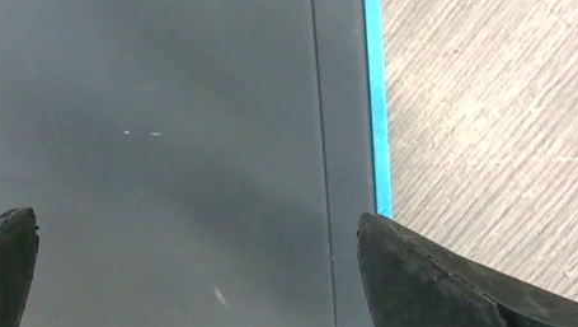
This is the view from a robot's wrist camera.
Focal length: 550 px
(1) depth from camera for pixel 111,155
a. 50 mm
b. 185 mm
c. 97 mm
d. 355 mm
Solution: b
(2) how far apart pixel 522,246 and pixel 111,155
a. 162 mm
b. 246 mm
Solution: a
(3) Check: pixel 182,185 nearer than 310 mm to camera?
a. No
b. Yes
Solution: b
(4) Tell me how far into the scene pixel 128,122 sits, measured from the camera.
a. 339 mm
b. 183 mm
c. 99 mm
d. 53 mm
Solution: b
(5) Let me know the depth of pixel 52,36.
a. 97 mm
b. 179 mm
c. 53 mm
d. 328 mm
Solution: b
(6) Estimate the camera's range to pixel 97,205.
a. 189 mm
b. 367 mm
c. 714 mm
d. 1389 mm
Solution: a
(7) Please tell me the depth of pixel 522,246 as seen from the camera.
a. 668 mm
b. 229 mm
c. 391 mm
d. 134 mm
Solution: b
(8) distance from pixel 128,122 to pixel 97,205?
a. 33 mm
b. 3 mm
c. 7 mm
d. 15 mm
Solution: a
